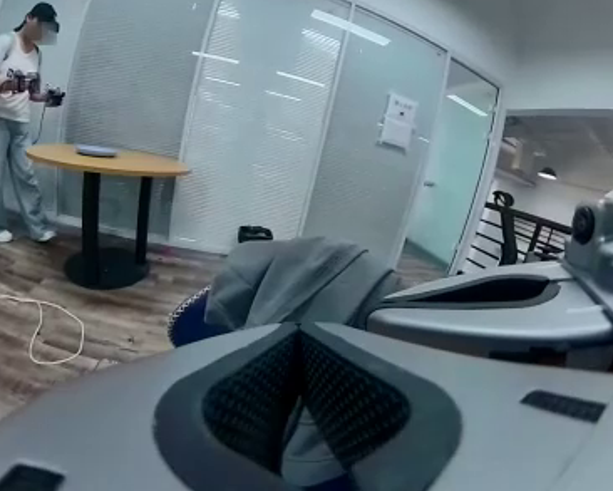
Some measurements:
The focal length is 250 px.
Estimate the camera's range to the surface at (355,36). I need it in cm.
166.4 cm.

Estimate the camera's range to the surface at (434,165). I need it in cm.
246.9 cm.

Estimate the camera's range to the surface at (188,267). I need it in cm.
175.1 cm.

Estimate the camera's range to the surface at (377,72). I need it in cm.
183.1 cm.

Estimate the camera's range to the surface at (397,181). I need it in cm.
228.0 cm.

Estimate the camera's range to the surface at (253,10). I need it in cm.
140.8 cm.

